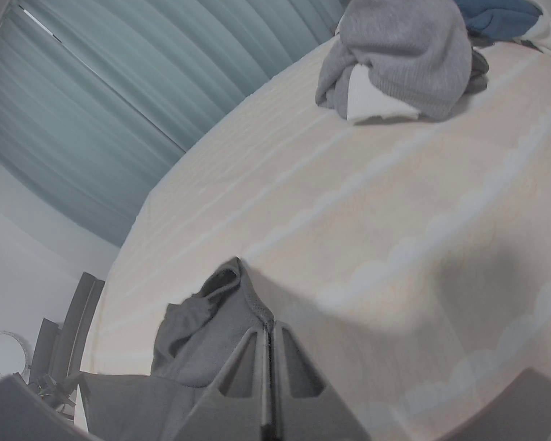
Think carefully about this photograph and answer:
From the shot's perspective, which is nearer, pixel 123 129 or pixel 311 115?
pixel 311 115

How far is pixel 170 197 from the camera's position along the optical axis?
2.021 feet

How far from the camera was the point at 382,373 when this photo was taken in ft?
0.24

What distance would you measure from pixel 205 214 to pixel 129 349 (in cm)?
29.2

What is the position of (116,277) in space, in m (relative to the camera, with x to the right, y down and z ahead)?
(-0.647, 0.229, 0.592)

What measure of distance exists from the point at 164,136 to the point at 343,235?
152.0 cm

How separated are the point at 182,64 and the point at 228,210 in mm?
1287

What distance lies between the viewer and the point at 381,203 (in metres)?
0.13

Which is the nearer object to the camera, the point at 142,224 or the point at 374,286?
the point at 374,286

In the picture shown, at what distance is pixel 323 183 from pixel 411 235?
9.5 centimetres

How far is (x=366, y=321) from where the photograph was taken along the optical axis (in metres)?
0.10

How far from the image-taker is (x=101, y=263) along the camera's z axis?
5.490 feet

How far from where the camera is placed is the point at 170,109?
1.08 metres

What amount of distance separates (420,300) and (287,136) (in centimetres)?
27.5

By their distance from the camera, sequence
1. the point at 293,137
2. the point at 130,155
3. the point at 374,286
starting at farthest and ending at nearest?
the point at 130,155
the point at 293,137
the point at 374,286

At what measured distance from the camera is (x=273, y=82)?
28.63 inches

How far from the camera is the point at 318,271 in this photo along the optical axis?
13.2 cm

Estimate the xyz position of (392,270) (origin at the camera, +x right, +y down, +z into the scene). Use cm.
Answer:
(7.2, 3.0, 10.3)

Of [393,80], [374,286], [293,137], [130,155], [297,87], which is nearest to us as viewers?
[374,286]

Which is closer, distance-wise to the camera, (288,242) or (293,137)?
(288,242)

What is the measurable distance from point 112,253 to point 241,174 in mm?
2640

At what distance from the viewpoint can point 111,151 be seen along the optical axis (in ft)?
3.88

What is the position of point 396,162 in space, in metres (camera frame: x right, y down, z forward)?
(0.103, -0.050, 0.141)
